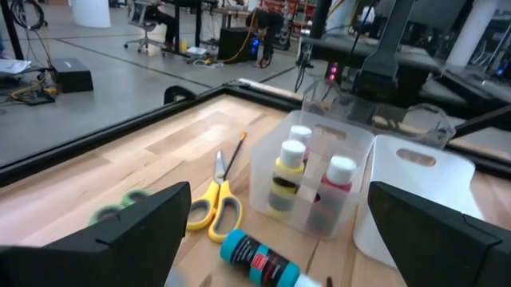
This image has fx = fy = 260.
how far ahead along the gripper direction is the yellow-handled scissors located at column 219, row 195
Measure in cm.
20.7 centimetres along the approach axis.
by how far is the yellow-handled scissors located at column 219, row 195 above or below the gripper axis in the wrist cam image
Measure in cm.
Jog 12.6 centimetres down.
how much do we shift the wrist sideways to center the fingers on the yellow-handled scissors located at column 219, row 195
Measure in cm.
Best guess: 6.3 centimetres left.
